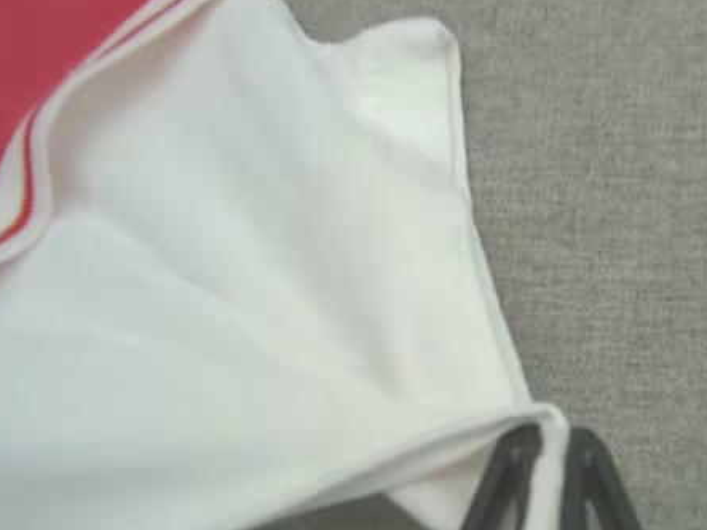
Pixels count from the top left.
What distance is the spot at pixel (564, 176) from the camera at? 16.2 centimetres.
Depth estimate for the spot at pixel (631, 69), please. 16.9 centimetres.
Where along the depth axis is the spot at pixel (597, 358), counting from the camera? 13.9 centimetres.
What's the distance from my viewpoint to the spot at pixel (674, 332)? 13.7 centimetres.
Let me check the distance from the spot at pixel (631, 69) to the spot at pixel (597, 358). 6.8 centimetres.
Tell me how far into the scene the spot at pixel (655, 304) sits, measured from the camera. 14.1 centimetres.
